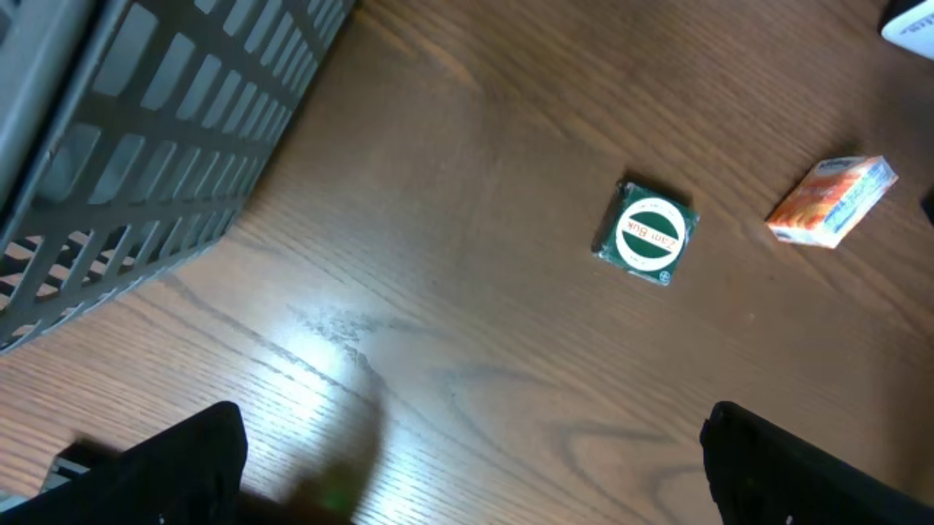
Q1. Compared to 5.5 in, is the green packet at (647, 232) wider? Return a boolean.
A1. false

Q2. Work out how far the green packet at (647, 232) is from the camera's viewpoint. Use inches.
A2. 14.2

